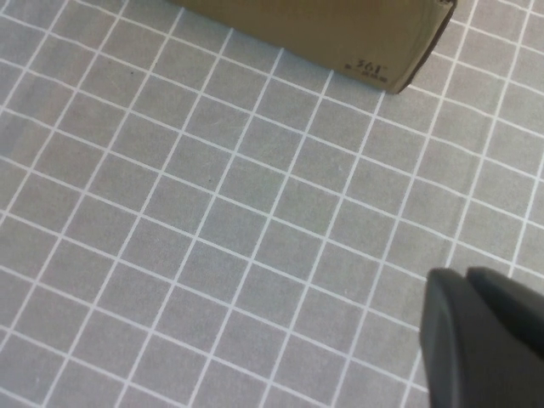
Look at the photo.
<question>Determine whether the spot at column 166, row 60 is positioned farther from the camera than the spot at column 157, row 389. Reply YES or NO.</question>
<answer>YES</answer>
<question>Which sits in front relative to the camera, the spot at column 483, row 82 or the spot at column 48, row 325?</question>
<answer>the spot at column 48, row 325</answer>
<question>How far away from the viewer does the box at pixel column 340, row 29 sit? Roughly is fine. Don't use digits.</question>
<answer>forty centimetres</answer>
